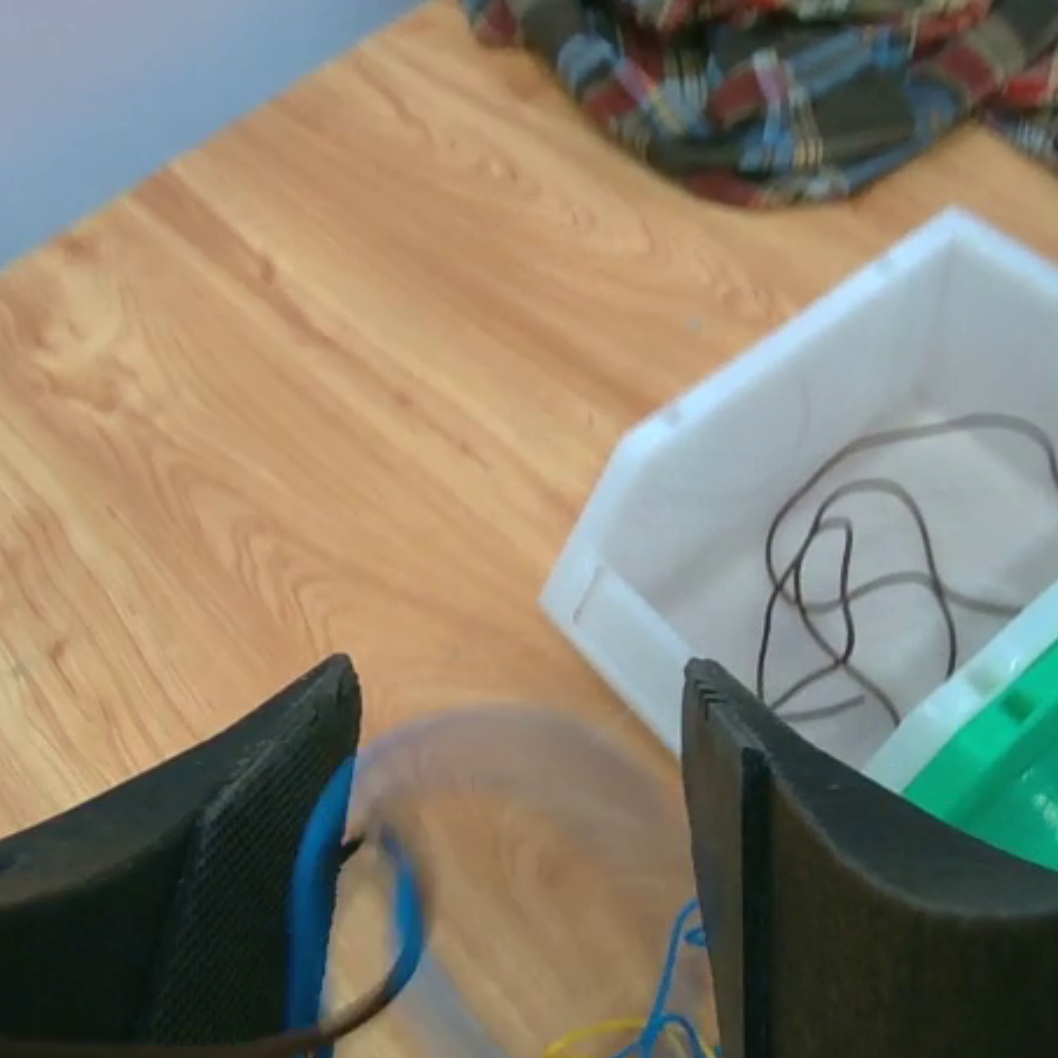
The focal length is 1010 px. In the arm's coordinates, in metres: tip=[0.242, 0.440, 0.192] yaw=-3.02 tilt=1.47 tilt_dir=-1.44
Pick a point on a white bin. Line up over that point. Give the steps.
White bin: pixel (961, 332)
Where the gripper would land: (613, 957)
Error right in the picture: about 0.126 m
Error up in the picture: about 0.185 m
Picture right, in the arm's axes = (cos(yaw), sin(yaw)) = (cos(-3.02), sin(-3.02)) = (-0.993, -0.121)
Picture up, in the arm's axes = (-sin(yaw), cos(yaw)) = (0.121, -0.993)
Move = error right * picture right + error up * picture up = 0.126 * (-0.993, -0.121) + 0.185 * (0.121, -0.993) = (-0.103, -0.199) m
New position = tip + move = (0.242, 0.440) + (-0.103, -0.199) = (0.139, 0.241) m
Distance to move = sqrt((-0.103)^2 + (-0.199)^2) = 0.224 m
Lined up already (within 0.02 m)? 0.224 >= 0.02, so no
